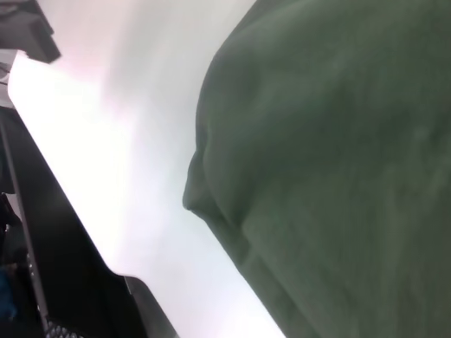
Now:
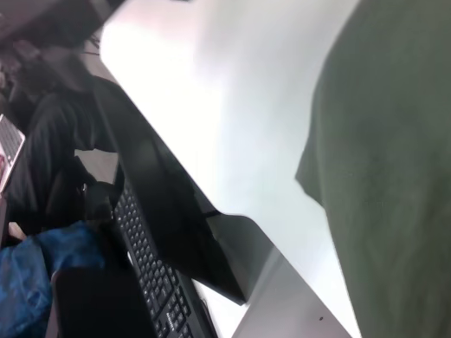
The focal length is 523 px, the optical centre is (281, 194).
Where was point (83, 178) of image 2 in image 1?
[7, 217]
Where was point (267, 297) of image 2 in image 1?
out of view
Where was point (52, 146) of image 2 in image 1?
out of view
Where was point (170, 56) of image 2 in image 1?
[77, 93]
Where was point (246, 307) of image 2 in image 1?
out of view
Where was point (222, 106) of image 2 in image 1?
[124, 150]
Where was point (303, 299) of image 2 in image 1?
out of view
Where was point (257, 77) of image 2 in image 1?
[161, 121]
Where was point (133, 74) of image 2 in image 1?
[39, 111]
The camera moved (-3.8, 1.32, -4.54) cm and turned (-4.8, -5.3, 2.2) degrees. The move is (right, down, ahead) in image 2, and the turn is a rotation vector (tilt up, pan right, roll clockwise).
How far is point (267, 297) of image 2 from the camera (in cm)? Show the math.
Match in image 1: out of view, so can't triangulate
Depth by eye ≈ 77.5 cm
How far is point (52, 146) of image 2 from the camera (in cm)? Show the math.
Match in image 1: out of view, so can't triangulate
Depth by eye ≈ 158.6 cm
